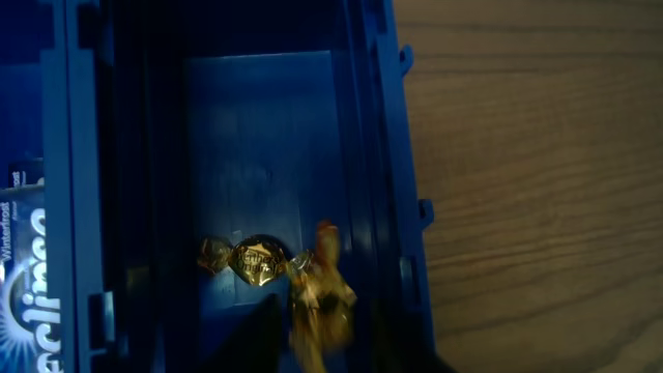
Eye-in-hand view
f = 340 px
How far to go forward till I'm level with the blue candy pack at (16, 270)?
A) 18 millimeters B) 82 millimeters C) 38 millimeters
Answer: A)
Should the gripper go up or down in the onboard camera view so it's aimed squarely at the blue three-compartment tray at (373, 155)?
A) up B) down
Answer: A)
Sideways distance, fingertips to the blue candy pack at (16, 270)?
A) left 113 millimeters B) right 113 millimeters
Answer: A)
distance camera the blue three-compartment tray at (373, 155)
A) 87 millimeters B) 62 millimeters C) 123 millimeters D) 174 millimeters
Answer: C)
